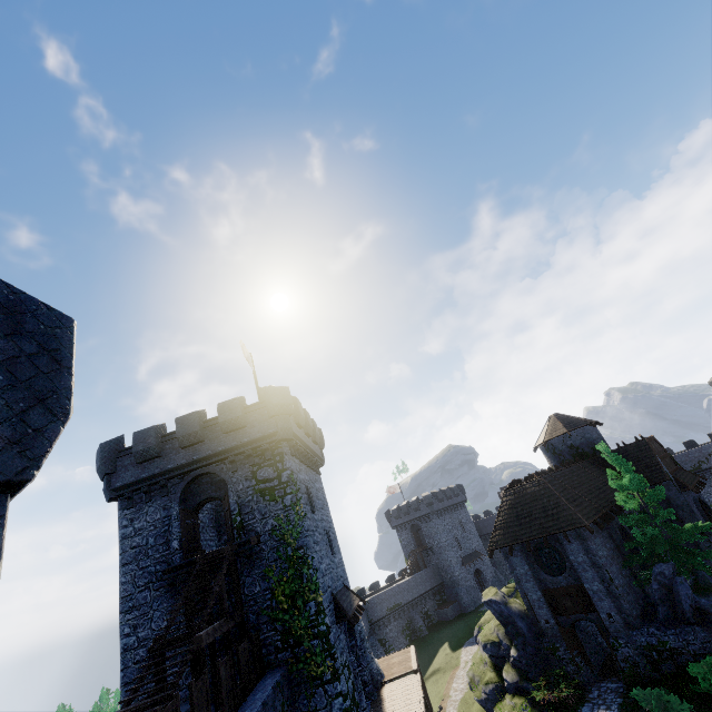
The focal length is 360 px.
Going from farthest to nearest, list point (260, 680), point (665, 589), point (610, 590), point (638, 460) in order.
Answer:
point (638, 460), point (610, 590), point (665, 589), point (260, 680)

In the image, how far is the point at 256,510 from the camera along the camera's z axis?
18969 millimetres

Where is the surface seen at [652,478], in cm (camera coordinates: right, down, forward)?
(2325, 964, 2792)

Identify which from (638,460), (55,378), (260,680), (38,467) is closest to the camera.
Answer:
(38,467)

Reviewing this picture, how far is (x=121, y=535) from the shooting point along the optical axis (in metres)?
19.2

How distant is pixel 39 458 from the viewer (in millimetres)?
3023

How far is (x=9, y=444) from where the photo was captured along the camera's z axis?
2920mm

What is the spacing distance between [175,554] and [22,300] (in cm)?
1915

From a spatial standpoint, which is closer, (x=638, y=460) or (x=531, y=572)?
(x=531, y=572)

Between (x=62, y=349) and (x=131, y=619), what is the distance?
2047 cm

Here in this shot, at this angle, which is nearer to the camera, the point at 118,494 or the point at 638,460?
the point at 118,494

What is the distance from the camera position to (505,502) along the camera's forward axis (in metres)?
25.8

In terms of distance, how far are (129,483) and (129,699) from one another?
37.6ft

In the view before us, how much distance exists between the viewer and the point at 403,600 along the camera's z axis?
51.2 m

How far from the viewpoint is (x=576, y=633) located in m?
21.4

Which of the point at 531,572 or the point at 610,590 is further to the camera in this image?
the point at 531,572

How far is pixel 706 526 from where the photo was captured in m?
19.6

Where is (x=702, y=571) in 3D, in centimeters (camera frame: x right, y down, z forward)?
(1816, 1128, 1866)

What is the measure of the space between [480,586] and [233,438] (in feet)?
192

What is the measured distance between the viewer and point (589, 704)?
18453 mm

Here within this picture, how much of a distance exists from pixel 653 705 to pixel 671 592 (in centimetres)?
539

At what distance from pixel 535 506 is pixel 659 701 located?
9.64 m

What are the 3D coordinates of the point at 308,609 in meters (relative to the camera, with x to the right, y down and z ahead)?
(-2.23, 11.93, 16.78)
